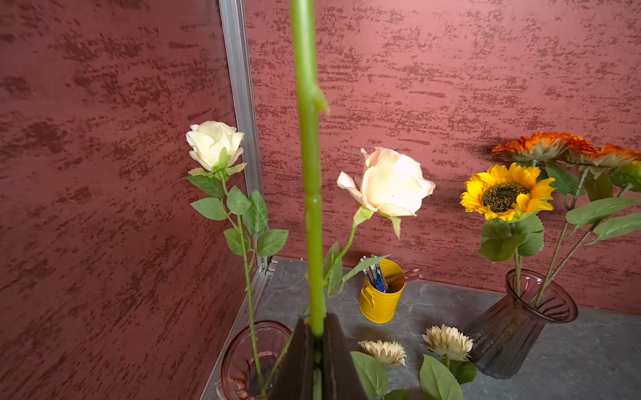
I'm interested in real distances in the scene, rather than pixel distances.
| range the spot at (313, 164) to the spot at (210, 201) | 29.9 centimetres |
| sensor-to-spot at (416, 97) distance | 42.4 centimetres |
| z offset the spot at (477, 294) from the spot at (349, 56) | 21.9 centimetres |
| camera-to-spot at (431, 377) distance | 43.9 centimetres |
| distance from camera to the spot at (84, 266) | 21.8 centimetres |
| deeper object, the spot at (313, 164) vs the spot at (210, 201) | The spot at (210, 201) |
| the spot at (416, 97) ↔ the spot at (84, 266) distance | 52.0 centimetres |
